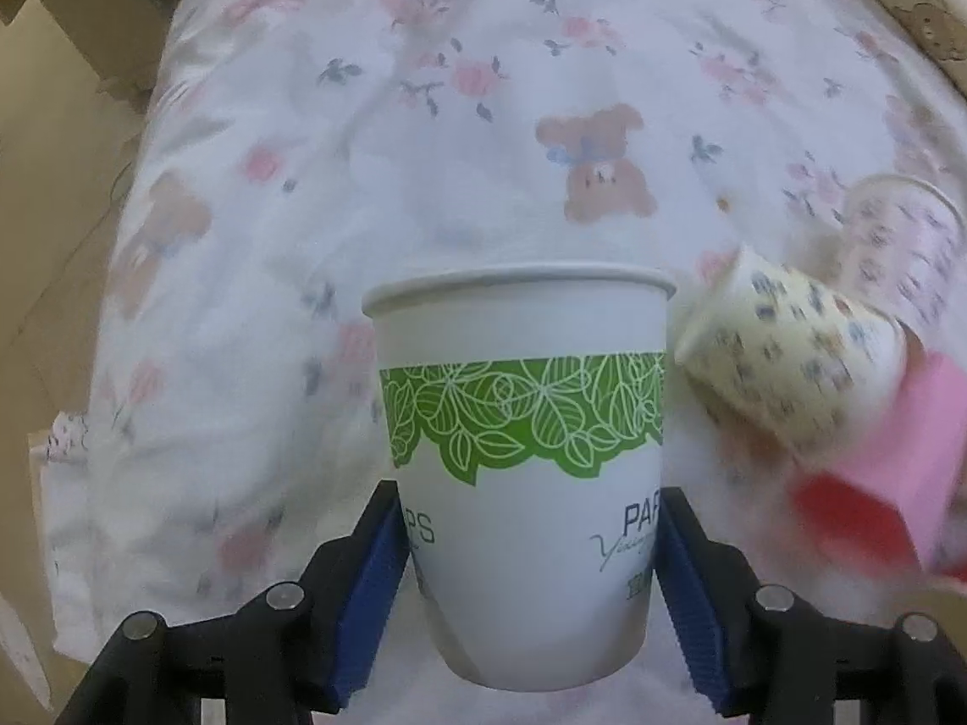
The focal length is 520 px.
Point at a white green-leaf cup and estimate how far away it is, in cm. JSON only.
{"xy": [522, 376], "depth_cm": 8.5}
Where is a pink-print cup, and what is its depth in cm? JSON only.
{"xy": [903, 242], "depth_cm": 17.5}
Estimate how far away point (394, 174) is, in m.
0.204
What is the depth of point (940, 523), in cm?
15.6
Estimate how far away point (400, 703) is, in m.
0.164
